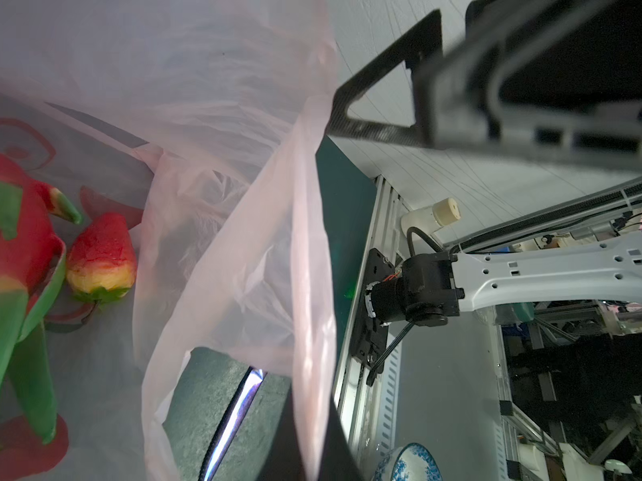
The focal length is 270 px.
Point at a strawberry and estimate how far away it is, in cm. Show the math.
Position in the image: (103, 255)
Opposite edges: (89, 226), (111, 302)
Apparent size = sqrt((111 - 89)^2 + (302 - 226)^2) = 79 px
Real size: about 6.0 cm
Depth = focal length * real size / apparent size = 270 * 6.0 / 79 = 20.5 cm
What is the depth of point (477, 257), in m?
0.35
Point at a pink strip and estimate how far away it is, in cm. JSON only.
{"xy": [311, 317], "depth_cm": 8.5}
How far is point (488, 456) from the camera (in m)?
0.56
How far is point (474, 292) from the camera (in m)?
0.34
